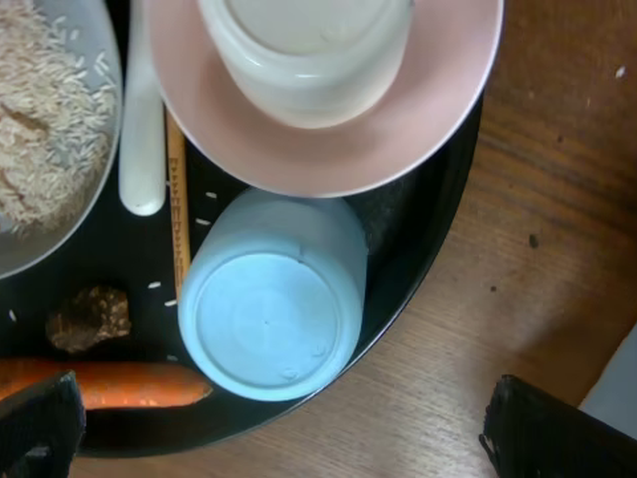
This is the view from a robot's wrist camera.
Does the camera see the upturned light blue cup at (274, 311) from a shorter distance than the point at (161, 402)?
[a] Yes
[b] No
a
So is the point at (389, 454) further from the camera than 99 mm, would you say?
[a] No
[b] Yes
b
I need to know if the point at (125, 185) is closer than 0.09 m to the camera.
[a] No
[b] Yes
a
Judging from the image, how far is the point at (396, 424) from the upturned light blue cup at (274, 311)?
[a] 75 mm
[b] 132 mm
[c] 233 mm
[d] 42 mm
b
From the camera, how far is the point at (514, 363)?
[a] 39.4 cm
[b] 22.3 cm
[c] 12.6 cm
b
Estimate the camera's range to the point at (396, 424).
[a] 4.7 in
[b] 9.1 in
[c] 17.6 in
b
